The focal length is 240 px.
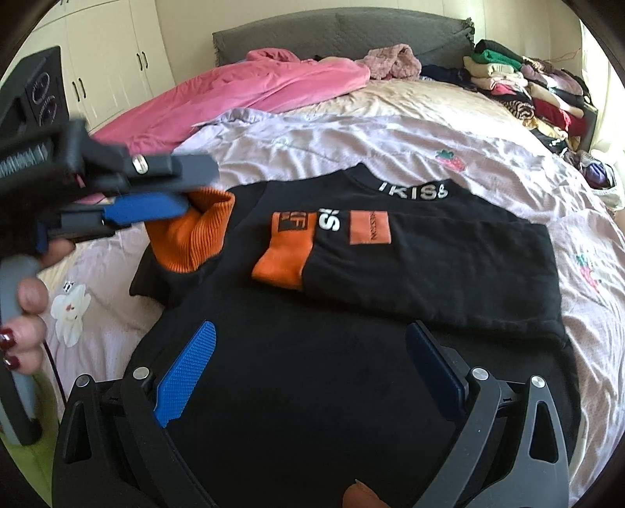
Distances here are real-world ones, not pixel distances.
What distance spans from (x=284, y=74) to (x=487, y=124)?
74.8 centimetres

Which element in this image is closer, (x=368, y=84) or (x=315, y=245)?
(x=315, y=245)

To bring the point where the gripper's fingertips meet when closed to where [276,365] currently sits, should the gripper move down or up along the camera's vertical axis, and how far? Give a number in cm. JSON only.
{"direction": "down", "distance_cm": 4.2}

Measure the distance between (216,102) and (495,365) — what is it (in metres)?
0.882

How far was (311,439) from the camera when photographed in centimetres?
12.0

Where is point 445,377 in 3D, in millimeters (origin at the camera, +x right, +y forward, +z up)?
(48, 68, -43)

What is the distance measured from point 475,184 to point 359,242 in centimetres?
22.8

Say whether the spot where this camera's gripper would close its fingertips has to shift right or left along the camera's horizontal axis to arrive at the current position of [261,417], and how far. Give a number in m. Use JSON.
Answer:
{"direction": "left", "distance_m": 0.034}

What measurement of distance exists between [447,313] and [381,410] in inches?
3.60

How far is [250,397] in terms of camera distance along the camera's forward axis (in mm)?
143

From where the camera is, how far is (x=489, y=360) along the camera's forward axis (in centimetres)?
13.6

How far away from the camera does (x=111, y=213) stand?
0.111 metres

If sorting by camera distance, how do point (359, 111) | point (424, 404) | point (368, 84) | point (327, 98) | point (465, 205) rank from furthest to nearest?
1. point (368, 84)
2. point (327, 98)
3. point (359, 111)
4. point (465, 205)
5. point (424, 404)

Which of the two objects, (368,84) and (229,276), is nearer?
(229,276)

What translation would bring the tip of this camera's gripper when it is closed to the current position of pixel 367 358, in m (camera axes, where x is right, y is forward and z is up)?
(0.040, 0.027, -0.036)

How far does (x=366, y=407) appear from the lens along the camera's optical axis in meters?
0.130

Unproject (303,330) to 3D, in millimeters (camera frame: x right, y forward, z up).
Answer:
(-5, 180, -57)

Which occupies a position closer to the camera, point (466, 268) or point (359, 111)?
point (466, 268)

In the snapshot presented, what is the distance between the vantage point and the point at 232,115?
0.608 meters

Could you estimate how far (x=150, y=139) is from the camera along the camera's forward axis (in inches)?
22.71

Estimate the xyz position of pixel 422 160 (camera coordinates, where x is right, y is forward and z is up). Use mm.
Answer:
(182, 335, 155)

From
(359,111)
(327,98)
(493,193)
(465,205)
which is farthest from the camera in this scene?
(327,98)

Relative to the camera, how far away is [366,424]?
122 mm

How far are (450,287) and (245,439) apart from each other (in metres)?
0.203

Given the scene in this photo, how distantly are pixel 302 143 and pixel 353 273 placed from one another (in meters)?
0.297

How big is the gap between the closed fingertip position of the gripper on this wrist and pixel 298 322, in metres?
0.059

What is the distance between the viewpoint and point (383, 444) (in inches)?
4.36
